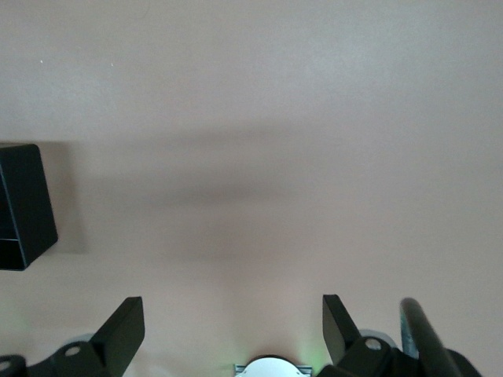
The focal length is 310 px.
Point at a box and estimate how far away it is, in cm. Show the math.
Location: (24, 205)
Edge pixels: (29, 144), (29, 265)
Size in the image = 265 - 144 = 121 px
Actual size ~ 23.6 cm
Depth = focal length * actual size / size in the image = 310 * 23.6 / 121 = 60.5 cm
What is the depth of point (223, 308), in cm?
68.2
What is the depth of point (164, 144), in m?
0.59
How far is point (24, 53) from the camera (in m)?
0.56
